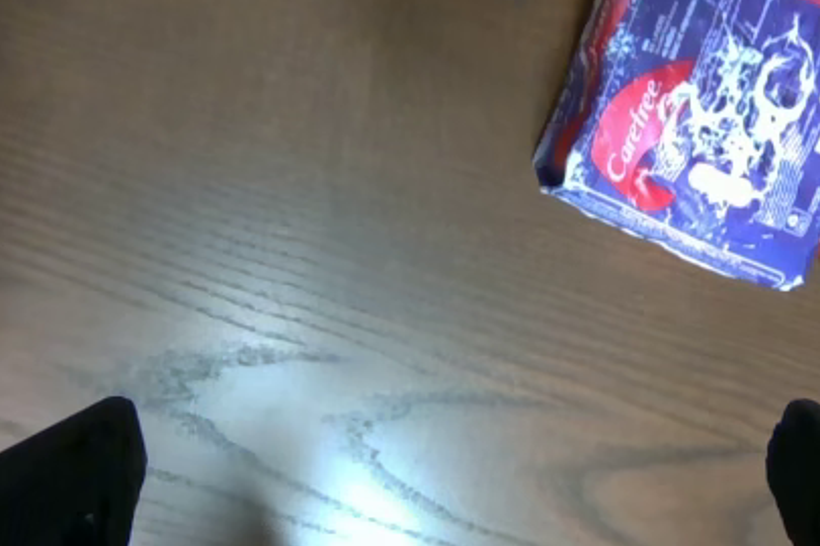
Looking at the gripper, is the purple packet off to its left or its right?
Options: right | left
right
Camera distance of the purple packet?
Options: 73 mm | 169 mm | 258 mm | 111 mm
258 mm
